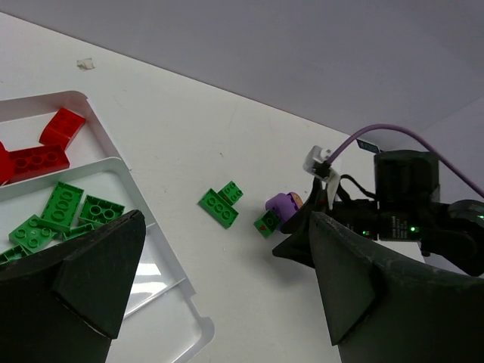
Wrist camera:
Question: How big is the sideways gap from the hand to the green lego at column 214, row 204, and which way (mm)?
Answer: 31 mm to the left.

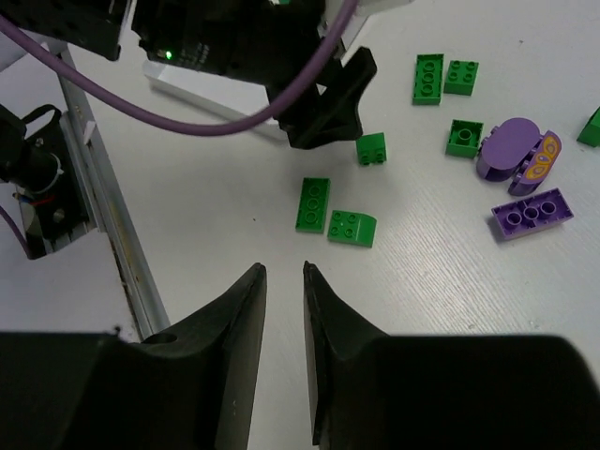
Question: How big is the sideways gap from the hand to the purple brick at column 528, row 216, and which way (mm)?
Answer: 233 mm to the right.

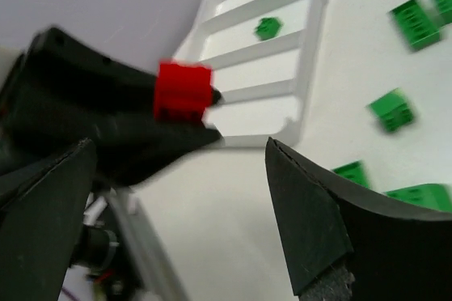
Question: How big is the sideways gap from the hand to the green lego at column 413, row 21, and which way (mm)?
Answer: 253 mm to the right.

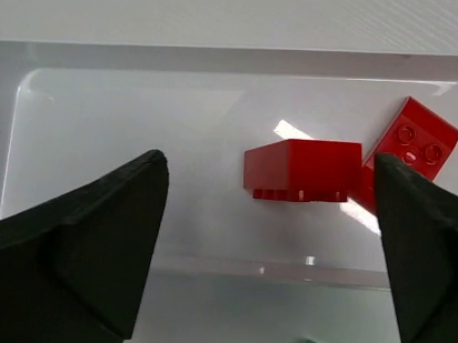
Question: How big is the sideways gap from the hand to the tray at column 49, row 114, and which way (mm)?
Answer: 123 mm to the left.

